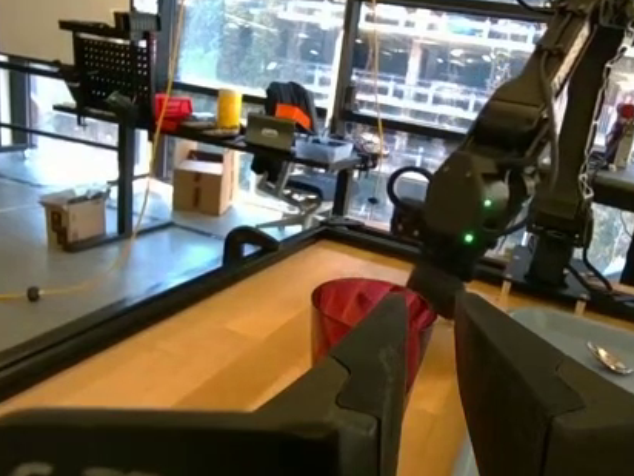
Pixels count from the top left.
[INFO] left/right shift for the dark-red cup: Left 3.7 cm.
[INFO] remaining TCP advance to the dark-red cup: 25.5 cm.
